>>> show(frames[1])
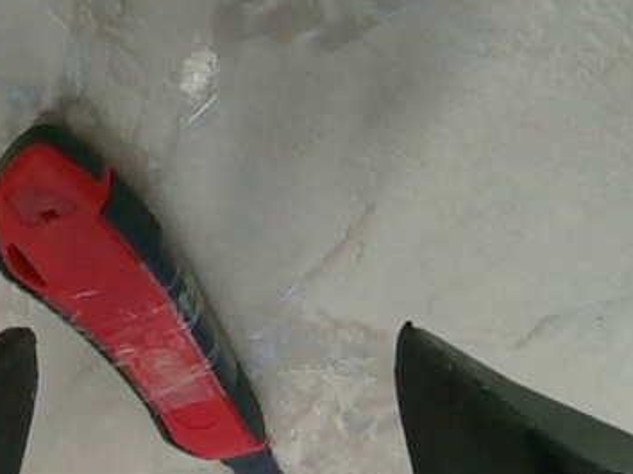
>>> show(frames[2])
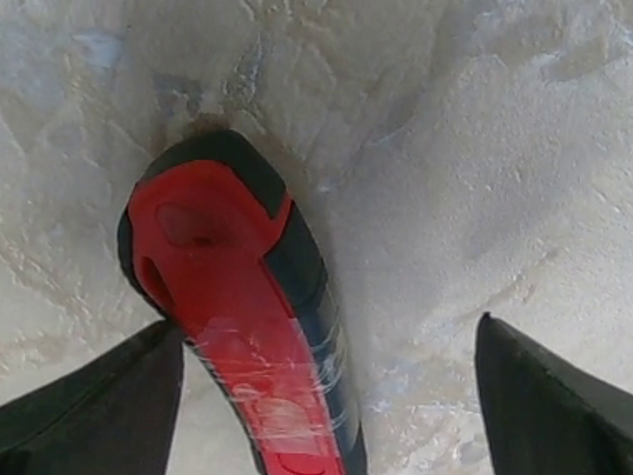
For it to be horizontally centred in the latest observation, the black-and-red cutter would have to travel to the right.
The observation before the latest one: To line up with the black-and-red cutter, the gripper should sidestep left.
